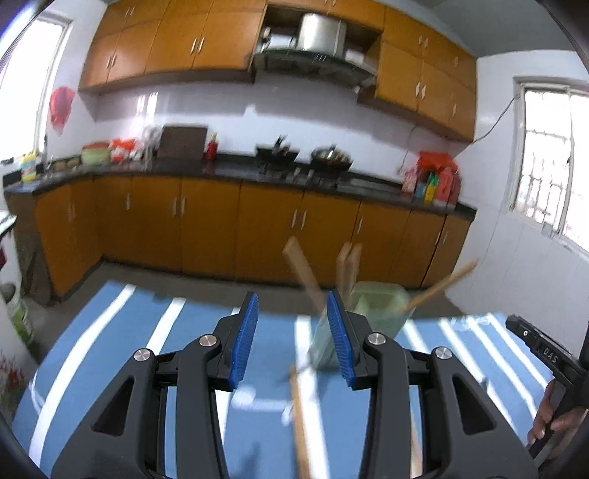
Q: Say the depth of the blue striped table located at [122, 331]. Give it in meters. Leave out the unit.
A: 0.31
Q: Say the depth of the spot at pixel [184, 234]. Give it in meters. Leave out the unit.
A: 1.39
Q: Say the depth of the spot at pixel [294, 185]. Give it in meters. Leave out the unit.
A: 1.35
Q: Say the depth of the wooden stick located at [297, 416]. Give it in meters. Leave out the unit.
A: 0.25
Q: Say the depth of the spot at pixel [428, 206]. Give it in meters. Leave out the unit.
A: 1.54
Q: Say the depth of the spot at pixel [270, 140]. Give it in meters. Leave out the unit.
A: 1.75
